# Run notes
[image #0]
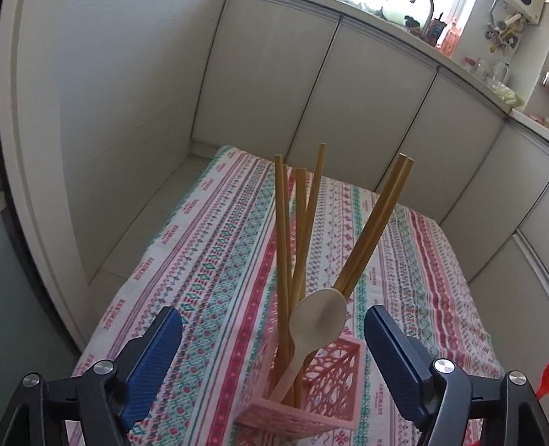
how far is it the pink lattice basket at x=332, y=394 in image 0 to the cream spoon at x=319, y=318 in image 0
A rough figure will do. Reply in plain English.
The Euclidean distance from the pink lattice basket at x=332, y=394 in image 0 to the cream spoon at x=319, y=318 in image 0 measures 91 mm.
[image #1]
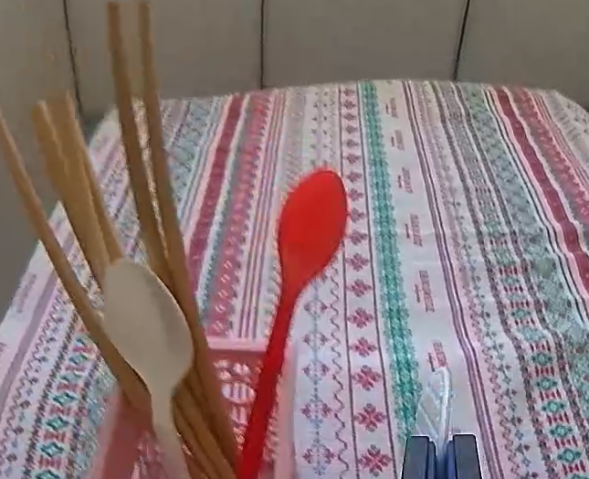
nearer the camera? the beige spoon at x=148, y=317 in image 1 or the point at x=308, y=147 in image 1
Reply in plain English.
From the camera's viewpoint, the closer of the beige spoon at x=148, y=317 in image 1 and the point at x=308, y=147 in image 1 is the beige spoon at x=148, y=317 in image 1.
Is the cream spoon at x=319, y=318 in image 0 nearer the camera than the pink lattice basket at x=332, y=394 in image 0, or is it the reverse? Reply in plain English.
For the cream spoon at x=319, y=318 in image 0 versus the pink lattice basket at x=332, y=394 in image 0, closer to the camera is the cream spoon.
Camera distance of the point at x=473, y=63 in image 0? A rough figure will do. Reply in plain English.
The depth at the point at x=473, y=63 in image 0 is 1106 mm.
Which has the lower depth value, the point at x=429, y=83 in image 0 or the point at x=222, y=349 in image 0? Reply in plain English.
Between the point at x=429, y=83 in image 0 and the point at x=222, y=349 in image 0, the one that comes first in depth is the point at x=222, y=349 in image 0.
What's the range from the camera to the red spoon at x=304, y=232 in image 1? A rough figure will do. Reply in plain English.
The z-distance from the camera to the red spoon at x=304, y=232 in image 1 is 219 mm.
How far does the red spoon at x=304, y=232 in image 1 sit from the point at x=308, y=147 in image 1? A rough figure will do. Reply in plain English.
The segment joining the point at x=308, y=147 in image 1 and the red spoon at x=304, y=232 in image 1 has a length of 349 mm.
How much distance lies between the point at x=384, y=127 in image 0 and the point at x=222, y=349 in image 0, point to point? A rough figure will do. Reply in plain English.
Between the point at x=384, y=127 in image 0 and the point at x=222, y=349 in image 0, the distance is 994 mm.
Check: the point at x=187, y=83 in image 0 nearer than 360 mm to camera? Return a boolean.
false
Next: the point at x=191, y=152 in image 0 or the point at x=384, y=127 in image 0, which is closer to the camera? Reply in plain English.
Of the point at x=191, y=152 in image 0 and the point at x=384, y=127 in image 0, the one in front from the camera's view is the point at x=384, y=127 in image 0.
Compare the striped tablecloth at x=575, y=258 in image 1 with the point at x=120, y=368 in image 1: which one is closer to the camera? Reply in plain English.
Depth-wise, of the striped tablecloth at x=575, y=258 in image 1 and the point at x=120, y=368 in image 1, the nearer is the point at x=120, y=368 in image 1.
